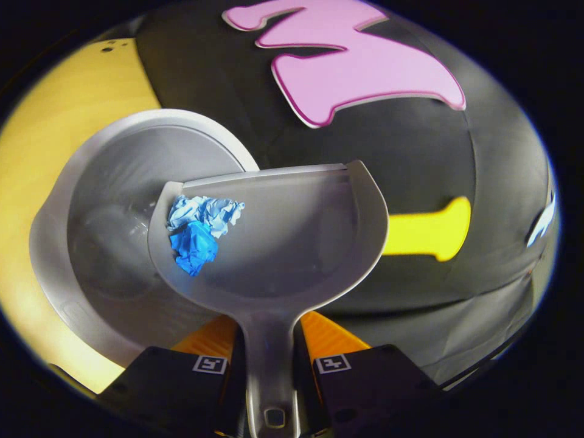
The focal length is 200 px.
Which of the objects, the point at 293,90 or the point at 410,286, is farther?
the point at 410,286

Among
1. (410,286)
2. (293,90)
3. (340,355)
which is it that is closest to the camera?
(340,355)

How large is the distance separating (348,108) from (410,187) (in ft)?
0.65

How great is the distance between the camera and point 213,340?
8.4 cm

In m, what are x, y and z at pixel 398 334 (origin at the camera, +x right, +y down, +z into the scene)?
(0.348, 0.394, 0.437)

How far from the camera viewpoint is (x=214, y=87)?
0.972ft

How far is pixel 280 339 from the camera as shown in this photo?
0.10m

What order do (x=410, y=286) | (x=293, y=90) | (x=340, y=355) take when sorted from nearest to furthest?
1. (x=340, y=355)
2. (x=293, y=90)
3. (x=410, y=286)

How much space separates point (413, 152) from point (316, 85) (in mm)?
210

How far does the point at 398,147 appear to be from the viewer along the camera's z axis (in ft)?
0.95

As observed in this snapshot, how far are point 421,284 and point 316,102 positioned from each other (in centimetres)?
53.6

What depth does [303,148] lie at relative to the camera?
1.130ft

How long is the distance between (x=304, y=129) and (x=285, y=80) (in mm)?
109

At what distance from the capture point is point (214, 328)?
9.9cm

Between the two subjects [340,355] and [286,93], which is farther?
[286,93]

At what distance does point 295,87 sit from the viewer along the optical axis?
257 millimetres

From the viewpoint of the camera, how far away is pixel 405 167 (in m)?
0.31

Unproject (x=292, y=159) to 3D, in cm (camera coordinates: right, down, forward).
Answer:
(0.4, -13.2, 36.7)

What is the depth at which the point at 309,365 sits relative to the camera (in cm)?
6.7

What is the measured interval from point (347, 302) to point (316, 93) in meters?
0.63

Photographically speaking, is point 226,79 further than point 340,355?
Yes

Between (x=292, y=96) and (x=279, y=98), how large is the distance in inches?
1.20

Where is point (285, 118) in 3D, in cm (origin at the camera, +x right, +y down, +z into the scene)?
(-0.7, -20.7, 31.3)
